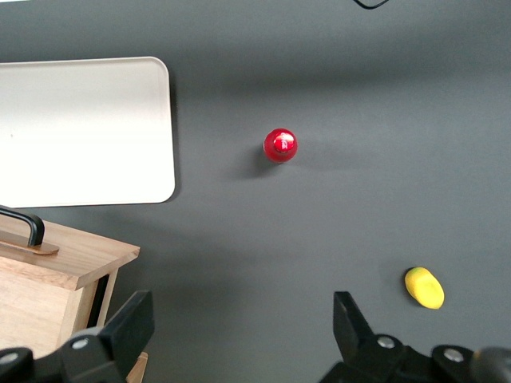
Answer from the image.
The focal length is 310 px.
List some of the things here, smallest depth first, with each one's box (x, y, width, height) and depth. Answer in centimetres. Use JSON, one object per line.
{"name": "wooden box", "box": [0, 215, 140, 143], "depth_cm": 39.0}
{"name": "red ball", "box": [263, 128, 36, 36], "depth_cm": 42.6}
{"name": "yellow oval object", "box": [405, 267, 40, 43], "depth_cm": 56.8}
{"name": "white tray", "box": [0, 57, 175, 150], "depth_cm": 58.4}

